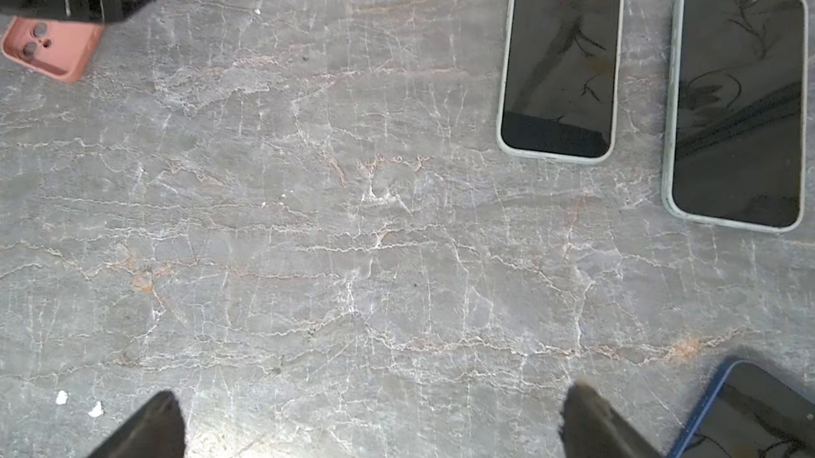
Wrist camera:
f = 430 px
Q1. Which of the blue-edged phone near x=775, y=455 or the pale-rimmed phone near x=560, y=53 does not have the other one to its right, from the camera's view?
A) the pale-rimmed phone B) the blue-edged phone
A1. B)

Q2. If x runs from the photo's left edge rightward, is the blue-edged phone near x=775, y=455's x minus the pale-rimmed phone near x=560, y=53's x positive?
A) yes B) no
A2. A)

